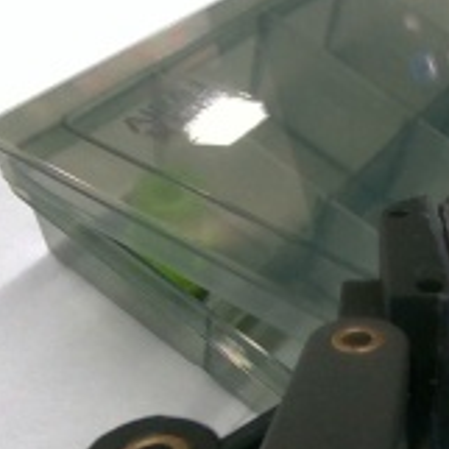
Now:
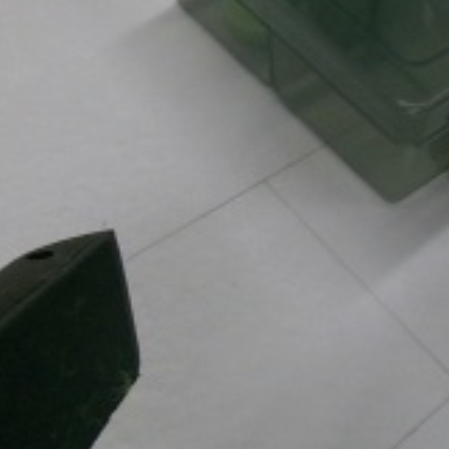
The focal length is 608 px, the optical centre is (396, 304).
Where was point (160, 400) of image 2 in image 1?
out of view
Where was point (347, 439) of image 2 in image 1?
out of view
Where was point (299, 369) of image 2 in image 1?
out of view
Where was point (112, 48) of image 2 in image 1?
out of view
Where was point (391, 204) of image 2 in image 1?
out of view
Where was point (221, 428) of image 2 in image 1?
out of view
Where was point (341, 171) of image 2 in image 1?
out of view
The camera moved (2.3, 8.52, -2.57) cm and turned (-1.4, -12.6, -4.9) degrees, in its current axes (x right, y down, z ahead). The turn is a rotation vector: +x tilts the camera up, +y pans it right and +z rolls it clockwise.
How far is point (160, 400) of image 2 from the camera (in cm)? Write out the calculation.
Same point in image 1: out of view, so can't triangulate
Depth by eye ≈ 16.0 cm
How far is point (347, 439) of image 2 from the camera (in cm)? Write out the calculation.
Same point in image 1: out of view, so can't triangulate
Depth by eye ≈ 16.2 cm
